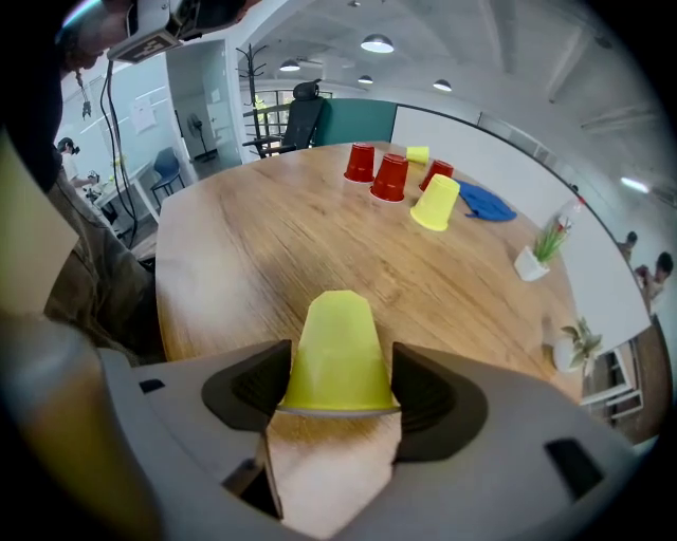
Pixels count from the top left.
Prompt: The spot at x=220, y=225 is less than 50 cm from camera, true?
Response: Yes

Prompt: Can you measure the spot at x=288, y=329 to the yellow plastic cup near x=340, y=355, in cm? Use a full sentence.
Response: Measured point to point, the spot at x=288, y=329 and the yellow plastic cup near x=340, y=355 are 7.1 cm apart.

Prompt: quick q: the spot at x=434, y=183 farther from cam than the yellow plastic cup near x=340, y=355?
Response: Yes

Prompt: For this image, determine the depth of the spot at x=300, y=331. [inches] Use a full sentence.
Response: From the viewpoint of this photo, the spot at x=300, y=331 is 5.3 in away.

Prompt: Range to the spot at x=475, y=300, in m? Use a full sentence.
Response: The distance from the camera to the spot at x=475, y=300 is 0.168 m.

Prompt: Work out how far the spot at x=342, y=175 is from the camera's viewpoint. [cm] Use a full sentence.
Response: From the lens, the spot at x=342, y=175 is about 34.5 cm away.

